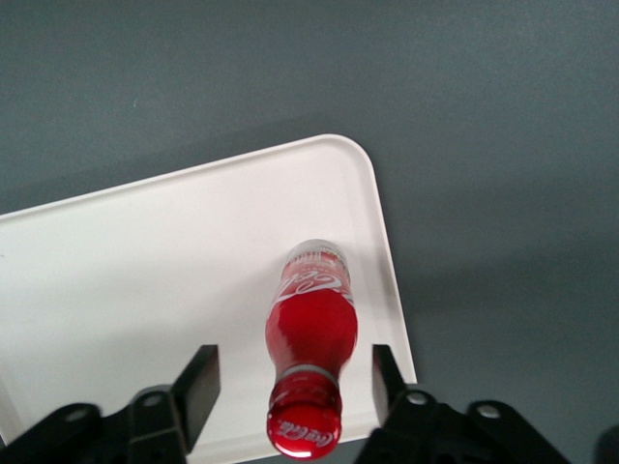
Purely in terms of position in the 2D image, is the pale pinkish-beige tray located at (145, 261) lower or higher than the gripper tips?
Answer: Higher.
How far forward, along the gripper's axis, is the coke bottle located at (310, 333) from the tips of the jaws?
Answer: 1.6 cm.
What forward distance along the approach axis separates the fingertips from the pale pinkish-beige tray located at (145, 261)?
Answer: 15.7 cm.
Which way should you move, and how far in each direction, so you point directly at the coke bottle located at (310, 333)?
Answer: Right by 0.8 cm and up by 0.5 cm.
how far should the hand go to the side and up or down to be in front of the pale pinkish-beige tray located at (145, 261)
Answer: Left by 13.2 cm and up by 0.9 cm.
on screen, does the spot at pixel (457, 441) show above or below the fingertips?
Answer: Below.
